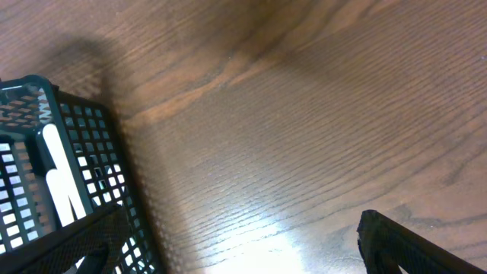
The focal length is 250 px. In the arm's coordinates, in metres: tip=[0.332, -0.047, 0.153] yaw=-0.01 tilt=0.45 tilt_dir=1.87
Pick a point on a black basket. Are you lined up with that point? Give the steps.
Black basket: pixel (38, 106)
Where the gripper would land: (264, 170)
Gap right in the picture ≈ -0.217 m
Gap up in the picture ≈ 0.061 m
Picture right, in the arm's axes = (cos(yaw), sin(yaw)) = (cos(-0.01), sin(-0.01)) = (1.000, -0.010)
Picture up, in the arm's axes = (-sin(yaw), cos(yaw)) = (0.010, 1.000)
Move = gap right × picture right + gap up × picture up = -0.217 × (1.000, -0.010) + 0.061 × (0.010, 1.000) = (-0.216, 0.063) m
Target = tip + move = (0.332, -0.047) + (-0.216, 0.063) = (0.116, 0.016) m
Distance to move = √((-0.216)² + 0.063²) = 0.225 m
Lined up (within 0.02 m)? 0.225 ≥ 0.02, so no
